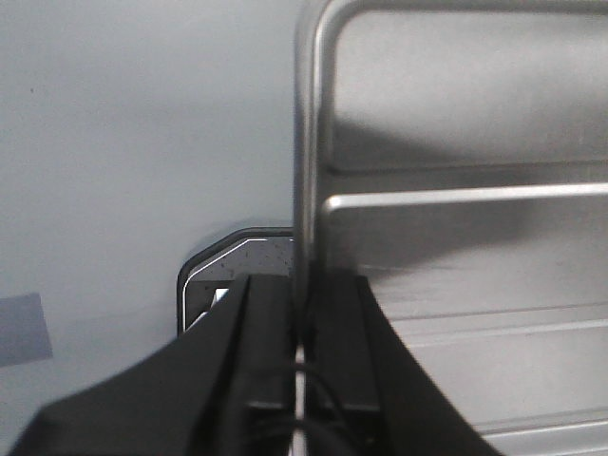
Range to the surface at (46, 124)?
around 916 millimetres
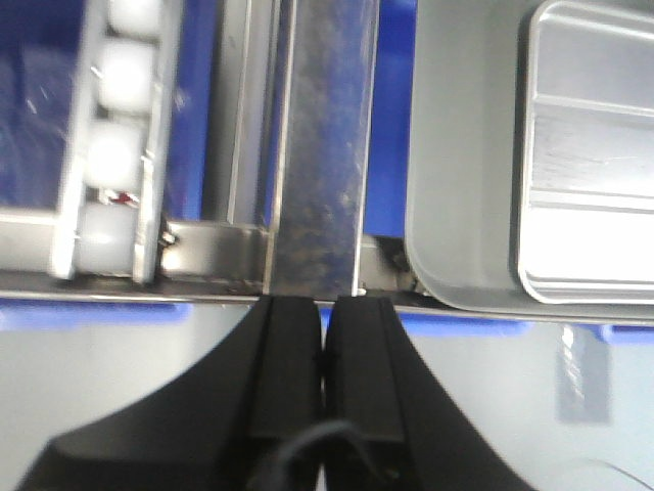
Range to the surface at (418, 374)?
around 84 millimetres
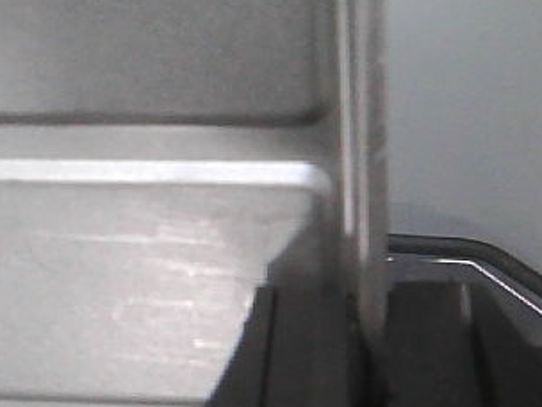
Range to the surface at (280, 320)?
around 107 millimetres
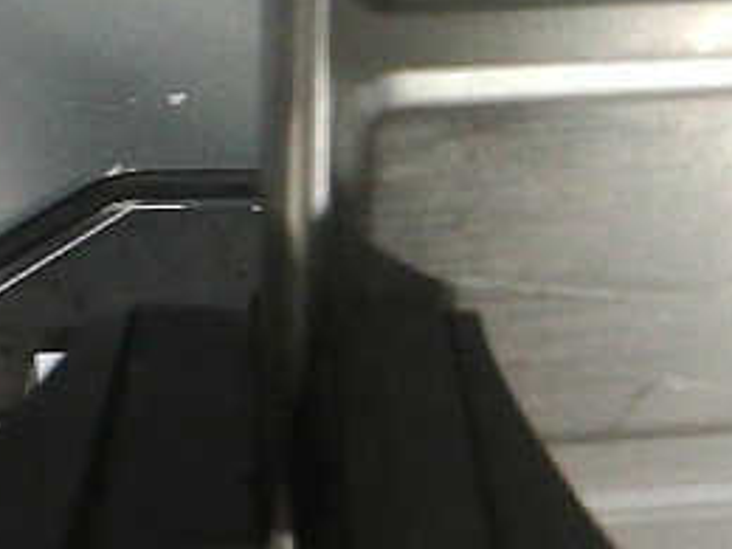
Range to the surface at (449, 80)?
around 143 millimetres
